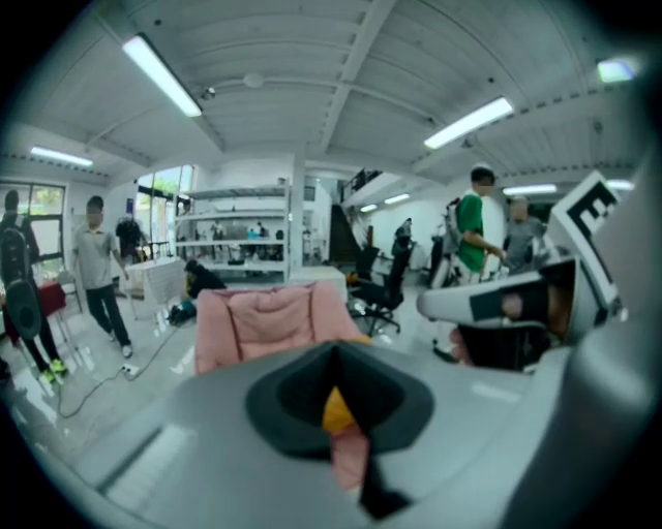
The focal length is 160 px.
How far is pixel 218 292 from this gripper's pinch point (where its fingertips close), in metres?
0.66

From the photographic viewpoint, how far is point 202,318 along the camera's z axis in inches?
17.98

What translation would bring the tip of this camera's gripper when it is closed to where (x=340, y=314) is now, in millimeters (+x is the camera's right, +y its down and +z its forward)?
(28, 166, 558)

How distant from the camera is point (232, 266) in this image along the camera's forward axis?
2.13 metres

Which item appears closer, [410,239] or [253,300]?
[253,300]

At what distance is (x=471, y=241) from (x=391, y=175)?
3.43 meters

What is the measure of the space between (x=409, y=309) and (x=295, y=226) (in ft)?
7.62

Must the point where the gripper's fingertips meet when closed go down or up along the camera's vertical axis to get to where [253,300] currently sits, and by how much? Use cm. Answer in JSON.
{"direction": "down", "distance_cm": 9.3}

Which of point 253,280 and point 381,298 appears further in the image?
point 253,280

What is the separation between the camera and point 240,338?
21.13 inches

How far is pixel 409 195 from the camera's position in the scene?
4.12m

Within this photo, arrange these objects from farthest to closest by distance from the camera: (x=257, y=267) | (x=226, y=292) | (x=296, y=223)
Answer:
(x=296, y=223), (x=257, y=267), (x=226, y=292)

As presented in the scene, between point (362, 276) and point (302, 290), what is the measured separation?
1673 mm

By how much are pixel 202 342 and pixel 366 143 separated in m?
3.26

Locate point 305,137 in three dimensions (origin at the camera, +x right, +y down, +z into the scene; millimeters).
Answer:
(-463, -2185, 2205)

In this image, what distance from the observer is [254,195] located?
2383 mm

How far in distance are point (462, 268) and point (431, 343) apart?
36.33 inches

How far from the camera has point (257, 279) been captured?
262.2 centimetres

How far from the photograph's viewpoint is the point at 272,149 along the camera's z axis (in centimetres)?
227.2

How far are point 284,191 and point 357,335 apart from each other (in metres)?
2.33

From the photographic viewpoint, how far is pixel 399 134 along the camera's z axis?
1921mm

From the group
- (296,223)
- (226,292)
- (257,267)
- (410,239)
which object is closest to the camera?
(226,292)

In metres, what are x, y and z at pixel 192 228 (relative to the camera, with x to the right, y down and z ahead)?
(-2.467, -0.644, 2.165)

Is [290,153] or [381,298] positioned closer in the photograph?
[381,298]

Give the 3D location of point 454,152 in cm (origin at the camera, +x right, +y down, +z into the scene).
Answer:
(195.4, -181.7, 178.1)

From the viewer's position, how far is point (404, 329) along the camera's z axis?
1751mm

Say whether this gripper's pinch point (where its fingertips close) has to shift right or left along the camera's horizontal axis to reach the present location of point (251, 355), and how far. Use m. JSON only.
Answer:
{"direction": "left", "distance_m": 0.328}
